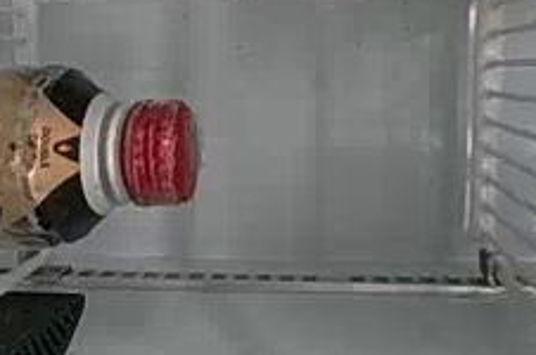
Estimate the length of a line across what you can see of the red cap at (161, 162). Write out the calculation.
Physical span ~ 3.4 cm
Edges: (161, 102), (161, 204)
Span in the image = 204 - 102 = 102 px
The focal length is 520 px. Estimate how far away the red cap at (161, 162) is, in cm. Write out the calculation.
Depth = focal length * physical span / span in the image = 520 * 3.4 / 102 = 17.3 cm
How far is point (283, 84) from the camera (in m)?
0.34
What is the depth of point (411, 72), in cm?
33.2
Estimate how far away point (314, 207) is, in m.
0.35
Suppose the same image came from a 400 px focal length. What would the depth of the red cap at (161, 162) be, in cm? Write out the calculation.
Depth = focal length * physical span / span in the image = 400 * 3.4 / 102 = 13.3 cm
